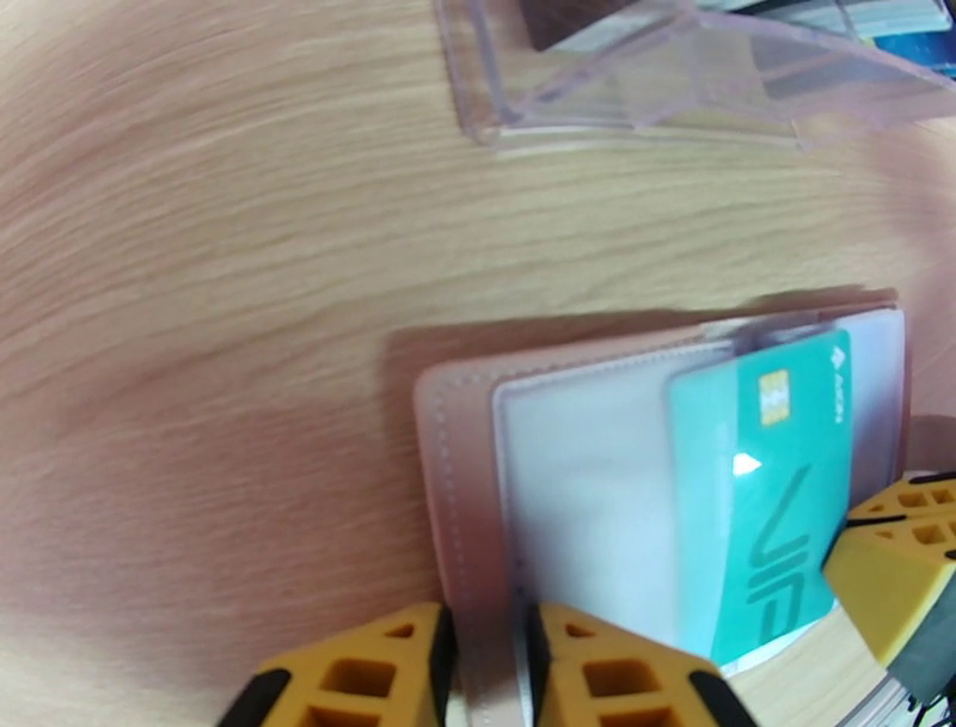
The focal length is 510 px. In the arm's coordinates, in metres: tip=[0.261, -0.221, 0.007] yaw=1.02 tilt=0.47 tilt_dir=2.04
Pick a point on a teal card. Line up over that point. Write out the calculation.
Teal card: at (791, 447)
Where the gripper would land: (493, 619)
Gap right in the image ~ 0.068 m
Gap up in the image ~ 0.031 m
Image right, in the arm's axes = (cos(yaw), sin(yaw)) = (cos(1.02), sin(1.02)) = (0.523, 0.852)
Image up, in the arm's axes = (-sin(yaw), cos(yaw)) = (-0.852, 0.523)
Move = gap right * image right + gap up * image up = 0.068 * (0.523, 0.852) + 0.031 * (-0.852, 0.523) = (0.009, 0.074) m
Target = tip + move = (0.261, -0.221) + (0.009, 0.074) = (0.270, -0.147) m
Distance to move = sqrt(0.009**2 + 0.074**2) = 0.075 m
Lined up already (within 0.02 m)? 0.075 >= 0.02, so no
